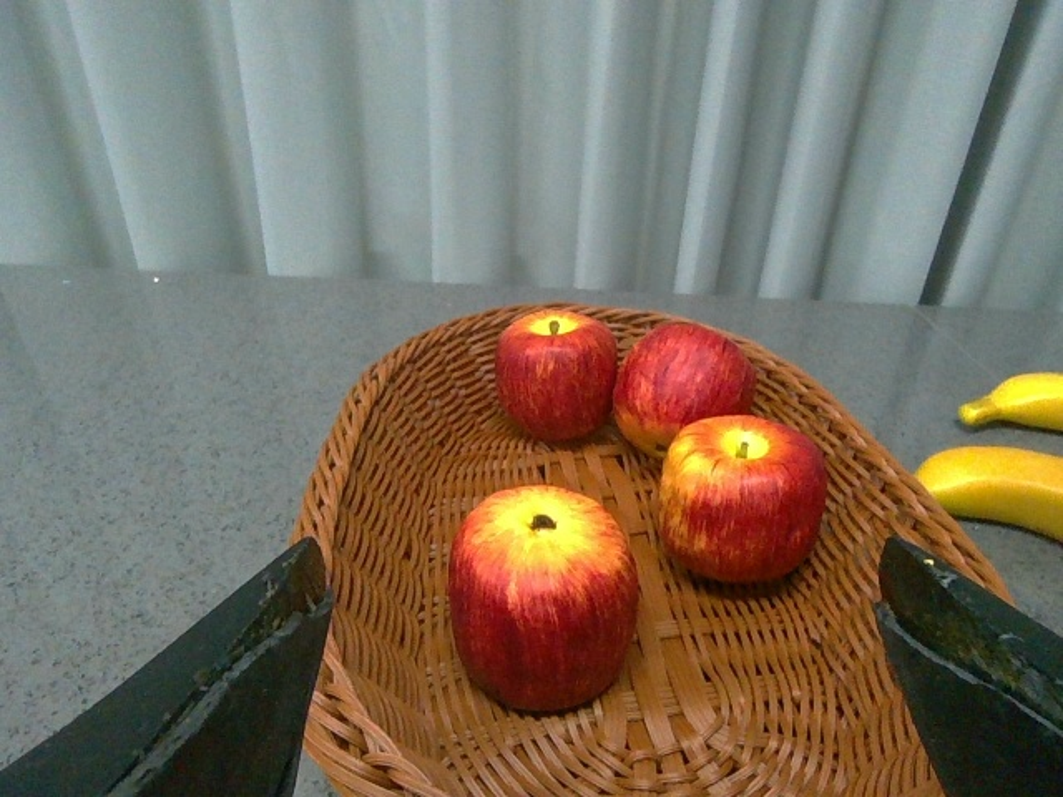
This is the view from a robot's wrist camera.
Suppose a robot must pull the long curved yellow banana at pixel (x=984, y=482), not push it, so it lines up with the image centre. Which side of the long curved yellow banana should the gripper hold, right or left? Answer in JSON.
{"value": "left"}
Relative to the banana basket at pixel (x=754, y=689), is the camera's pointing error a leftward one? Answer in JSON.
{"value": "yes"}
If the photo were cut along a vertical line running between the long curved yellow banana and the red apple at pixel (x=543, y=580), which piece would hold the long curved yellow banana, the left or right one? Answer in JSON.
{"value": "right"}
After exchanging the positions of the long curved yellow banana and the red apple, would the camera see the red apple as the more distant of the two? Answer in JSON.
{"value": "yes"}
